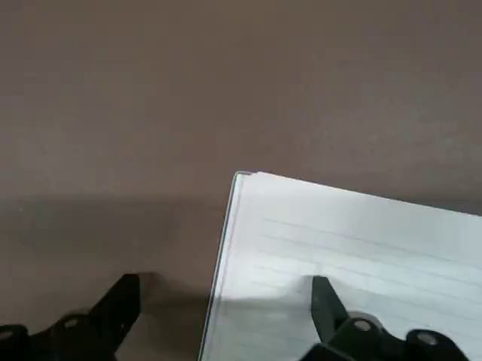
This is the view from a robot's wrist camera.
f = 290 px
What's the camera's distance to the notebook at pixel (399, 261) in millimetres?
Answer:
141
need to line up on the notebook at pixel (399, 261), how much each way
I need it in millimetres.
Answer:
right: 85 / up: 15
